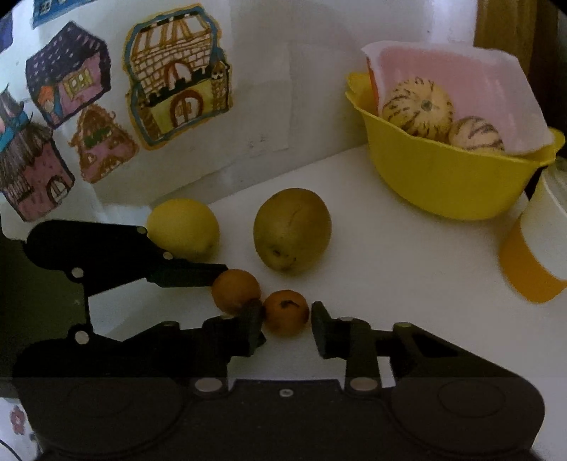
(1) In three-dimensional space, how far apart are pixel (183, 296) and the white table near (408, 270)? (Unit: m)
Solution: 0.17m
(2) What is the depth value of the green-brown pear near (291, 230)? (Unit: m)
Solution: 0.17m
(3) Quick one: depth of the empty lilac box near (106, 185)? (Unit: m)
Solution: not in the image
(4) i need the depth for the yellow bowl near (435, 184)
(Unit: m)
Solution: 0.17m
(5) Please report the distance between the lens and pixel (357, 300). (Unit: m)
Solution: 0.18m
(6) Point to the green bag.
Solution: not found
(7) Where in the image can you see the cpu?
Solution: not visible
